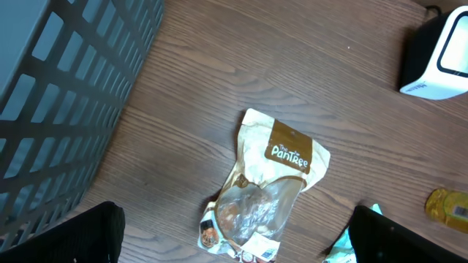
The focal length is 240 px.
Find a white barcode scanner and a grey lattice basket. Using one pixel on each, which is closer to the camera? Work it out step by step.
White barcode scanner: at (434, 73), depth ≈ 35.4 cm
Grey lattice basket: at (75, 42), depth ≈ 16.1 cm
Depths: 16.1 < 35.4
Answer: grey lattice basket
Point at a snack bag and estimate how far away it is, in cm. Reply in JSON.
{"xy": [283, 160], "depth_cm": 33.1}
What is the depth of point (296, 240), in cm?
38.1
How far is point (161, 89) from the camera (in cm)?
36.4
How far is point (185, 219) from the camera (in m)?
0.361
